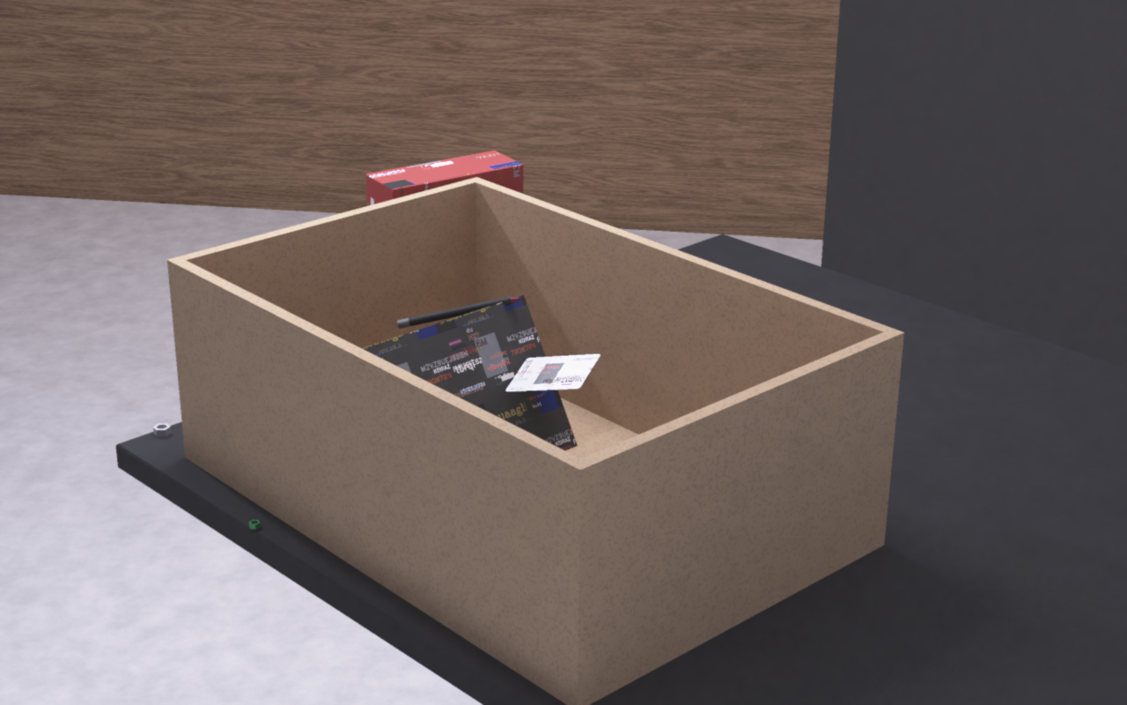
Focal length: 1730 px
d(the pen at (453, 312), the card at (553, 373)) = 0.12 metres.
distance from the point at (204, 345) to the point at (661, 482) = 0.55 metres.
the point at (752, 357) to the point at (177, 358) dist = 0.58 metres.
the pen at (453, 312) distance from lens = 1.73 metres.
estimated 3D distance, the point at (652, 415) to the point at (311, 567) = 0.42 metres.
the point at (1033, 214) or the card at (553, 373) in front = The card at (553, 373).
